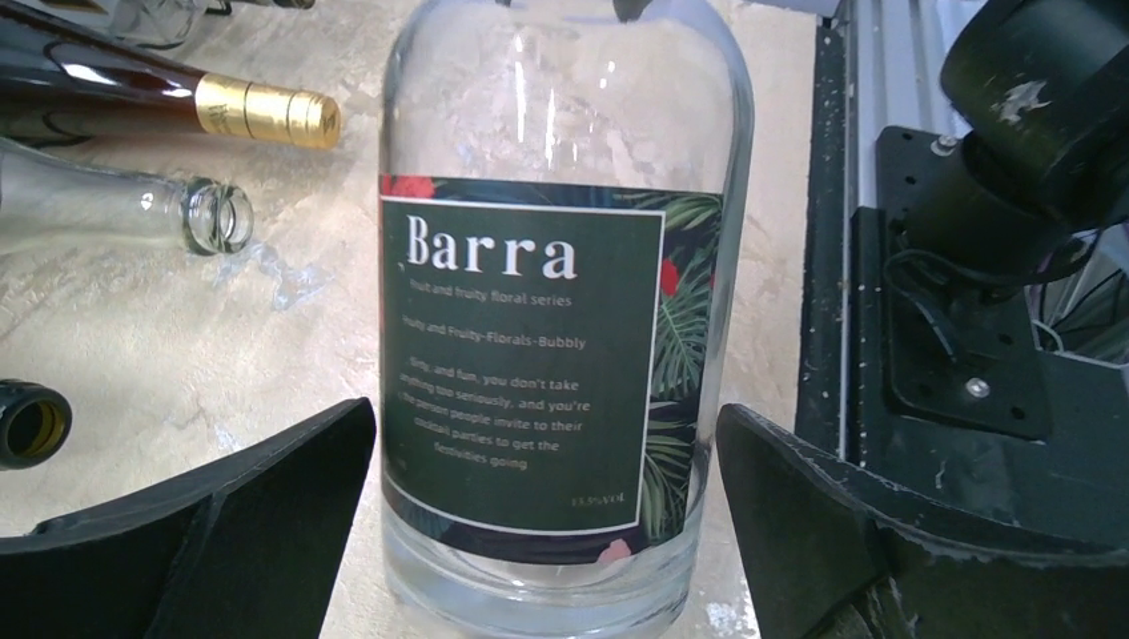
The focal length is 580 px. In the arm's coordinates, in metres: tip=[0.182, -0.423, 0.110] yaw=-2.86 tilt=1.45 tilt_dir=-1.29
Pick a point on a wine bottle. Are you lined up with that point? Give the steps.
Wine bottle: at (72, 205)
Going straight down, the gripper lands at: (543, 416)
Error right in the image ≈ -0.194 m
Error up in the image ≈ 0.104 m
Image right, in the arm's axes = (cos(yaw), sin(yaw)) = (cos(-2.86), sin(-2.86)) = (-0.961, -0.278)
Image up, in the arm's axes = (-sin(yaw), cos(yaw)) = (0.278, -0.961)
Move = error right * image right + error up * image up = -0.194 * (-0.961, -0.278) + 0.104 * (0.278, -0.961) = (0.215, -0.046) m
Goal = tip + move = (0.182, -0.423) + (0.215, -0.046) = (0.397, -0.469) m
Length of the move = sqrt(0.215^2 + (-0.046)^2) = 0.220 m
Lined up (within 0.02 m)? 0.220 >= 0.02, so no
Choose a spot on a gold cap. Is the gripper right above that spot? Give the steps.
Gold cap: at (245, 109)
Going straight down, the gripper lands at: (543, 416)
Error right in the image ≈ -0.157 m
Error up in the image ≈ 0.187 m
Image right, in the arm's axes = (cos(yaw), sin(yaw)) = (cos(-2.86), sin(-2.86)) = (-0.961, -0.278)
Image up, in the arm's axes = (-sin(yaw), cos(yaw)) = (0.278, -0.961)
Move = error right * image right + error up * image up = -0.157 * (-0.961, -0.278) + 0.187 * (0.278, -0.961) = (0.203, -0.136) m
Goal = tip + move = (0.182, -0.423) + (0.203, -0.136) = (0.385, -0.559) m
Length of the move = sqrt(0.203^2 + (-0.136)^2) = 0.244 m
Lined up (within 0.02 m)? 0.244 >= 0.02, so no
